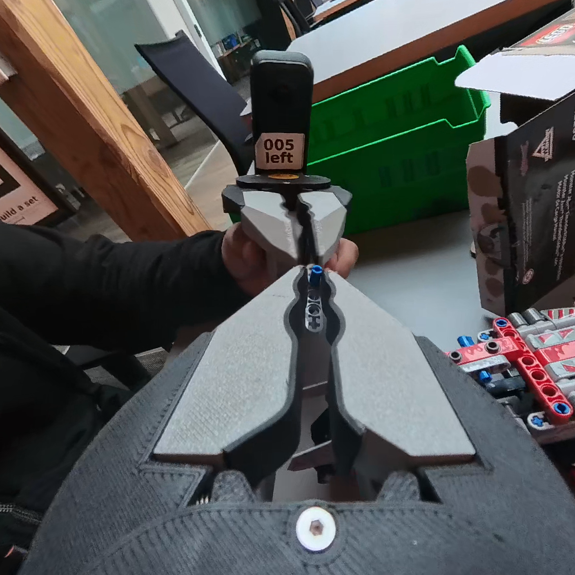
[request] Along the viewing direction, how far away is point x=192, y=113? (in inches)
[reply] 194.4 inches.
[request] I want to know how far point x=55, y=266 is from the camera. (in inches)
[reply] The depth is 15.0 inches.
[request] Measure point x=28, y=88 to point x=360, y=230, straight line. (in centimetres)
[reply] approx 89.8 centimetres
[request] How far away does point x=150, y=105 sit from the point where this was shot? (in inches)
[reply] It's about 167.0 inches away.
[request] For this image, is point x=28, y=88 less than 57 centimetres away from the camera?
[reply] no
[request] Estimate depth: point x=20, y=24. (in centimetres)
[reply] Estimated at 76.6 centimetres.
